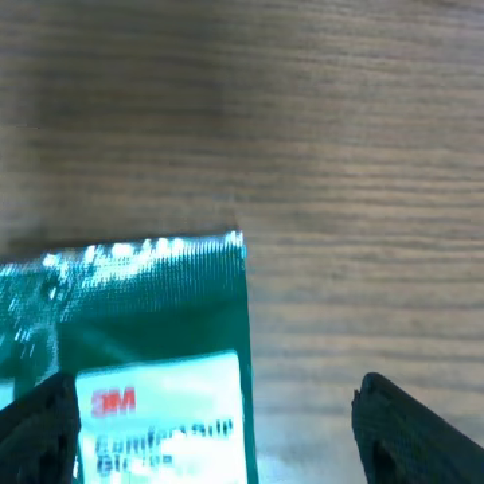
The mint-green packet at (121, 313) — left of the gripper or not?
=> yes
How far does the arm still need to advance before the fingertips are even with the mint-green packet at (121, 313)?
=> 0.058m
